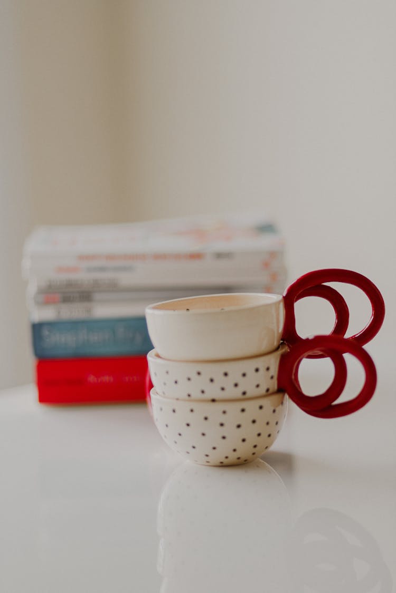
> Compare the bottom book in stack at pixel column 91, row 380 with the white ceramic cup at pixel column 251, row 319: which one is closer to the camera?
The white ceramic cup
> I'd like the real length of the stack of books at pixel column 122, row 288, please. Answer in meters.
About 0.215 meters
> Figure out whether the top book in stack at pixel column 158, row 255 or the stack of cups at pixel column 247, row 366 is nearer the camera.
The stack of cups
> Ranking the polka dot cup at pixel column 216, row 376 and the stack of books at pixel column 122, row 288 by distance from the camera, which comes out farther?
The stack of books
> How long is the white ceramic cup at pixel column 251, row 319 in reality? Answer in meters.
About 0.142 meters
